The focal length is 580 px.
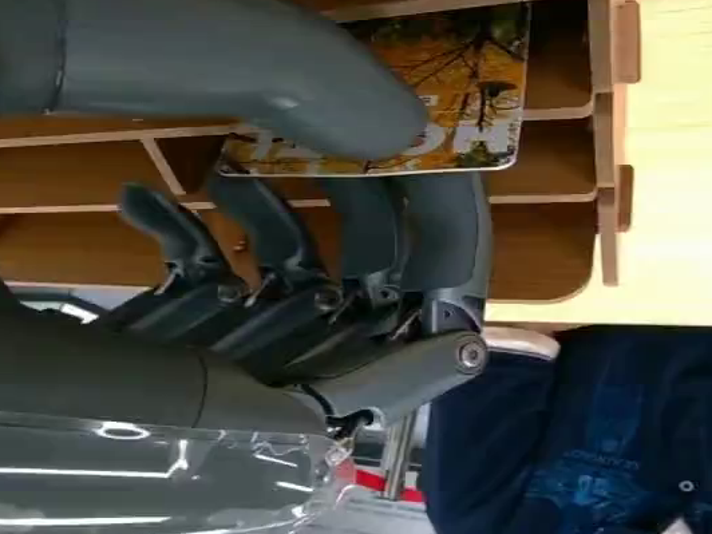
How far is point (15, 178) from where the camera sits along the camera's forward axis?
207 mm

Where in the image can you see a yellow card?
(453, 83)

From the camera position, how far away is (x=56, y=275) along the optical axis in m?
0.23

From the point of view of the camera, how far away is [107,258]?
0.23 metres

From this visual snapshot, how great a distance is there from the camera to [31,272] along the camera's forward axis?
23.6cm

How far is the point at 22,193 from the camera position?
20.2 centimetres

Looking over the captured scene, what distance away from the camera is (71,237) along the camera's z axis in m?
0.24
